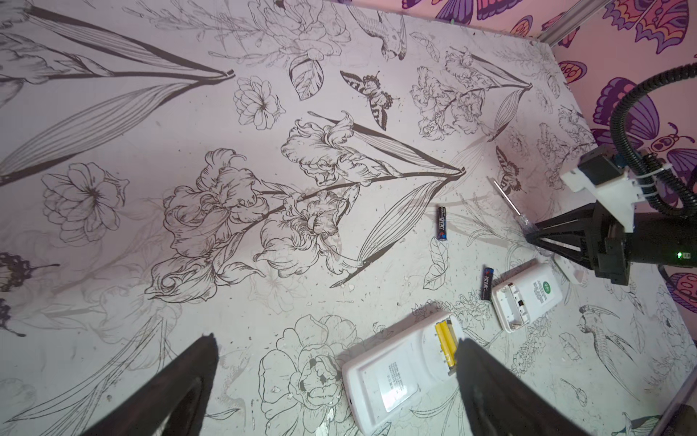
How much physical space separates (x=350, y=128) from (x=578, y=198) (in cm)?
48.3

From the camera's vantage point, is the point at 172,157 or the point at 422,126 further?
the point at 422,126

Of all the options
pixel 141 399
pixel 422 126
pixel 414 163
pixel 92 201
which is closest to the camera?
pixel 141 399

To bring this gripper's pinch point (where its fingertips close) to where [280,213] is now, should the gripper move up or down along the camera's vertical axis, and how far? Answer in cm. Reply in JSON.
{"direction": "up", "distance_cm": 5.0}

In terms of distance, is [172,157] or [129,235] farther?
[172,157]

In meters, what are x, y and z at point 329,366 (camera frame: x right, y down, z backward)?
(-0.005, 0.138, -0.235)

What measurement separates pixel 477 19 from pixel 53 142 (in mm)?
722

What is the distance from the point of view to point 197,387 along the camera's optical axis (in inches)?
3.24

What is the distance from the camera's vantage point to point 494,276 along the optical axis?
341 millimetres

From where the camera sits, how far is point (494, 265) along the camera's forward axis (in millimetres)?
347

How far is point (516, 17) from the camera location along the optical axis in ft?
1.847

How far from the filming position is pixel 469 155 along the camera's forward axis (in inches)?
15.36

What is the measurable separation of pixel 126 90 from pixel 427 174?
35.4cm

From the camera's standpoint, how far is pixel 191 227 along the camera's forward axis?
223 millimetres

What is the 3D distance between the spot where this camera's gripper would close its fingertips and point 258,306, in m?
0.151

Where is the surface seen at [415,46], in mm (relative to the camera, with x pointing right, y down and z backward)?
(138, -265, -416)

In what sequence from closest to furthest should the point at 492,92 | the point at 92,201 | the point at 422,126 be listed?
the point at 92,201, the point at 422,126, the point at 492,92

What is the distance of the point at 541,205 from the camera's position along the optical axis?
42.4 centimetres

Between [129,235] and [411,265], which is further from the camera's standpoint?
[411,265]

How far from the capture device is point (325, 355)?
0.236 metres

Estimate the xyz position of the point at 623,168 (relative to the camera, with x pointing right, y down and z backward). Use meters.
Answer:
(0.319, -0.046, -0.270)

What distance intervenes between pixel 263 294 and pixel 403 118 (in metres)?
0.292

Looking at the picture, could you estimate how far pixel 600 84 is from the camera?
587 mm

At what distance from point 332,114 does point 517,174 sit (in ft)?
1.127

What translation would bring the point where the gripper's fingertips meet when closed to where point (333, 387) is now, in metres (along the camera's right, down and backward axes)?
(0.000, 0.103, -0.138)

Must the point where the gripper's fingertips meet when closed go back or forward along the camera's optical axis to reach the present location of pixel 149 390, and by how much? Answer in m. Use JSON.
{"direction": "back", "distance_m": 0.026}

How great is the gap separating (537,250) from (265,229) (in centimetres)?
41.9
